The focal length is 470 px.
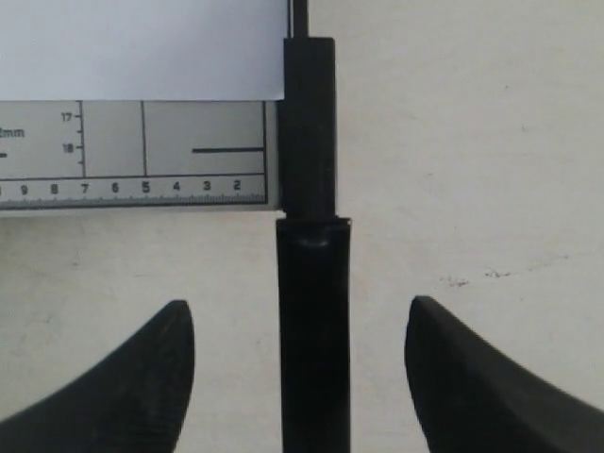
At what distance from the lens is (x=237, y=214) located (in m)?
0.193

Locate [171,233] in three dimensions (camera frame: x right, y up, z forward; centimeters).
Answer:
(-5.2, -1.4, 19.4)

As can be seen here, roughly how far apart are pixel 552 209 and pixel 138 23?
17.0cm

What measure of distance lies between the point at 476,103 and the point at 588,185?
0.056 meters

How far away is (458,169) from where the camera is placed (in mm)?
189

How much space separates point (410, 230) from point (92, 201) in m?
0.121

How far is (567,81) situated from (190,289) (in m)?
0.173

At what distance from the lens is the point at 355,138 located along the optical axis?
0.189 metres

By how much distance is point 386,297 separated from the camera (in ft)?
0.637

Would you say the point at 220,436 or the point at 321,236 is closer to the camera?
the point at 321,236

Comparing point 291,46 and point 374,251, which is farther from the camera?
point 374,251

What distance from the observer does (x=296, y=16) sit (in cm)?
15.1

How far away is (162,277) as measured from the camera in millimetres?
196

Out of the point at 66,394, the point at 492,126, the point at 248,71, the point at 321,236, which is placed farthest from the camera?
the point at 492,126

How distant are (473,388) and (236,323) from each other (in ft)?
0.429

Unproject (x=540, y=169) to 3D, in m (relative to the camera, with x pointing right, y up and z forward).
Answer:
(0.097, 0.012, 0.188)

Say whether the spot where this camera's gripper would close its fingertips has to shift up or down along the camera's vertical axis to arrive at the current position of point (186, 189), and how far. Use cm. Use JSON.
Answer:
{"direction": "up", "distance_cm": 3.8}

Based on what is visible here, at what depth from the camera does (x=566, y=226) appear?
190 millimetres

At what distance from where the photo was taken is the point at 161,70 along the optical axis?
6.01 inches

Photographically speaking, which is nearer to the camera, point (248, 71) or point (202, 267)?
point (248, 71)

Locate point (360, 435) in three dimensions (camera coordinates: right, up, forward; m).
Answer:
(0.027, -0.100, 0.199)

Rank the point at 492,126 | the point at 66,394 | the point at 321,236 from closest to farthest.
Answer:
the point at 66,394, the point at 321,236, the point at 492,126

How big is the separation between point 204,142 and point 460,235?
0.109 meters

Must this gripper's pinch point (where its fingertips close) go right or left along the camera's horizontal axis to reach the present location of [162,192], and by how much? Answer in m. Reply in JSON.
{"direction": "left", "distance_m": 0.045}

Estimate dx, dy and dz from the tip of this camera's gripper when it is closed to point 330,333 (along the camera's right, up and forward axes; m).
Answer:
(0.009, -0.001, 0.003)

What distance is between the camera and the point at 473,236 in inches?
7.53

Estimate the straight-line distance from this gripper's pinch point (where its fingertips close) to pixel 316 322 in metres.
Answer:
0.006
